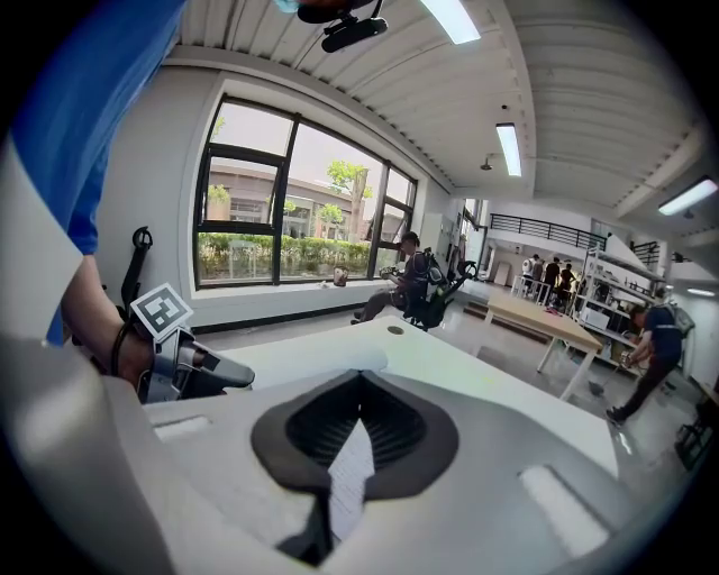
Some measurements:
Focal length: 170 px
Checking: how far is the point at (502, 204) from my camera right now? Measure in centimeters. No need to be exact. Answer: 394
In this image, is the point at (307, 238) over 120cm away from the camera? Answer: Yes
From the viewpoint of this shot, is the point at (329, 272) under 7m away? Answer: Yes
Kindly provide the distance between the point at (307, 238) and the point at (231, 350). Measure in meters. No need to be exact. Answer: 2.17
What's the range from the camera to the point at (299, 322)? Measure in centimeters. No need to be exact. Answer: 212
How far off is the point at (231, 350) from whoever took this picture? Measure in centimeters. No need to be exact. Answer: 32
